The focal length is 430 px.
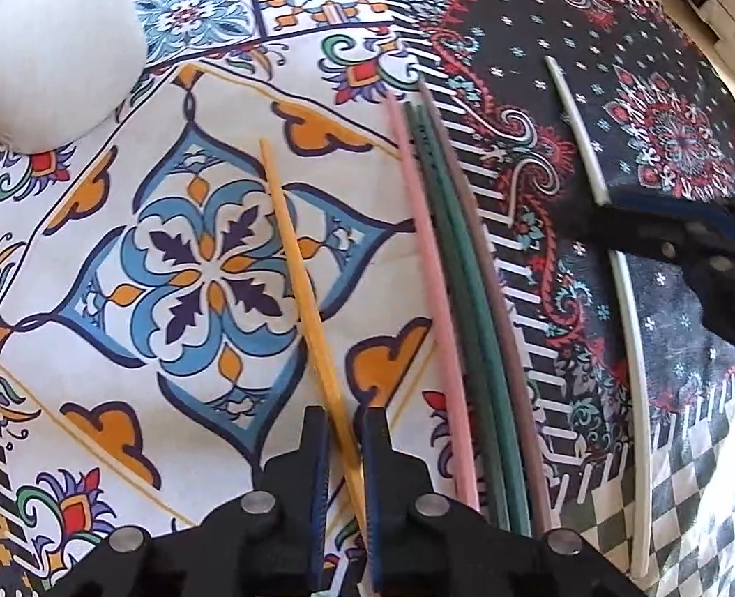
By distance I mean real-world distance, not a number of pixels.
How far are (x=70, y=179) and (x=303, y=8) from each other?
0.131m

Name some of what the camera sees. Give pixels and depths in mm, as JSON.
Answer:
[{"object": "white cup", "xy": [48, 40], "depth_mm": 92}, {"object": "yellow chopstick", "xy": [309, 312], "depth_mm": 133}, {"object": "white chopstick", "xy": [623, 298], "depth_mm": 149}]

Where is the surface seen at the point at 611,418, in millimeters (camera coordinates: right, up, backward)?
(92, -44, -137)

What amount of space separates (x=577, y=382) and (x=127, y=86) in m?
0.212

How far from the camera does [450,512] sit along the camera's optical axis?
0.074m

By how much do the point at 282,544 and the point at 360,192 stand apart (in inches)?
4.49

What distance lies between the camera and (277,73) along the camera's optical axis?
0.512 feet

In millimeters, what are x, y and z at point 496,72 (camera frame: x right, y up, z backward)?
(60, 104, -172)

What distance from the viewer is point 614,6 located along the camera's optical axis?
0.208 meters

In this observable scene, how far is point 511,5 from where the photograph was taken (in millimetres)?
189

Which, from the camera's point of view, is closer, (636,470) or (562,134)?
(636,470)

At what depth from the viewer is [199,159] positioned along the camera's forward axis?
5.64 inches

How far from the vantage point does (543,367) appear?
0.140 metres

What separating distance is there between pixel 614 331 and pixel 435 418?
8.1 centimetres

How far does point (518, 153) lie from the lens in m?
0.160

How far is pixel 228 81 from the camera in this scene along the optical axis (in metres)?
0.154

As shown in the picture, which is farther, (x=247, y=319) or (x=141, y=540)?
(x=247, y=319)

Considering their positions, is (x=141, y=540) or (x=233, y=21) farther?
(x=233, y=21)
